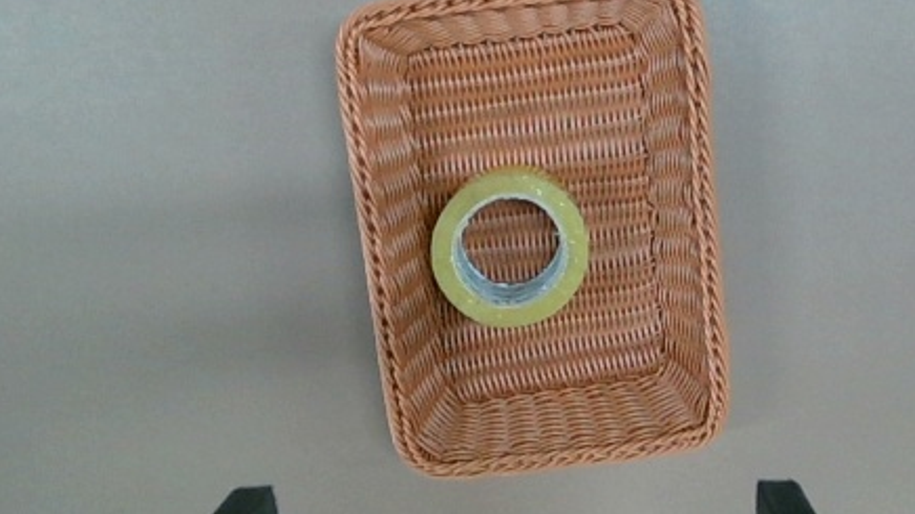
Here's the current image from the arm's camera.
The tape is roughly 114 millimetres across.
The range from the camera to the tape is 587 millimetres.
